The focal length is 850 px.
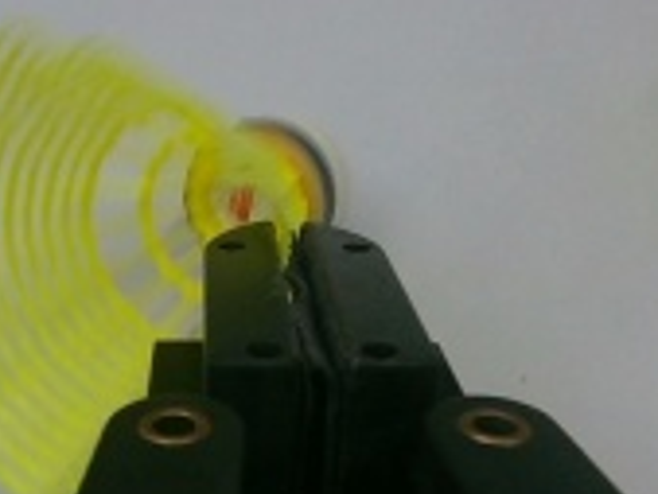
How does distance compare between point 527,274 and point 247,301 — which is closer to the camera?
point 247,301

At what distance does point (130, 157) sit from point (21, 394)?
58mm

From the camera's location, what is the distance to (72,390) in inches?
5.46

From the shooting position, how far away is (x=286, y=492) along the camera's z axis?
8.4 centimetres

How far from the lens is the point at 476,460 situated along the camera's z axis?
0.073 meters

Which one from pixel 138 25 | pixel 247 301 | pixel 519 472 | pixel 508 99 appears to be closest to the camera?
pixel 519 472

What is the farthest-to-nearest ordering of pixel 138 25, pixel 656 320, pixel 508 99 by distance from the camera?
1. pixel 138 25
2. pixel 508 99
3. pixel 656 320

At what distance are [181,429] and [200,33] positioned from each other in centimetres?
15.1

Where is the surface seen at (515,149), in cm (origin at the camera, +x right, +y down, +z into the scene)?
(3.7, -1.9, 17.9)

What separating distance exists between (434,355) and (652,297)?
8.5 centimetres

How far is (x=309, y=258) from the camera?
111 millimetres

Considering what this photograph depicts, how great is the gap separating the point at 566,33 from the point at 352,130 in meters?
0.054

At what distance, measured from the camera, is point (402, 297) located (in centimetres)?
9.8

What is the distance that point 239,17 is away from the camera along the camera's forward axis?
211mm

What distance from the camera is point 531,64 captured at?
7.63 inches

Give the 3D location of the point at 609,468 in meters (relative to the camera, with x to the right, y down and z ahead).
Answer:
(0.044, 0.036, 0.138)

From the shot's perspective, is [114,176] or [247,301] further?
[114,176]

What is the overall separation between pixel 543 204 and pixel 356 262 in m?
0.075

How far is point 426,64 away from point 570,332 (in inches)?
2.89

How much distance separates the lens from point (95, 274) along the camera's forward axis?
0.514 feet

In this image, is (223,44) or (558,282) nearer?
(558,282)

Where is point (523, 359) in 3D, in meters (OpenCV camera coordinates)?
(0.033, 0.020, 0.150)

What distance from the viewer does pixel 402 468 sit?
0.083m
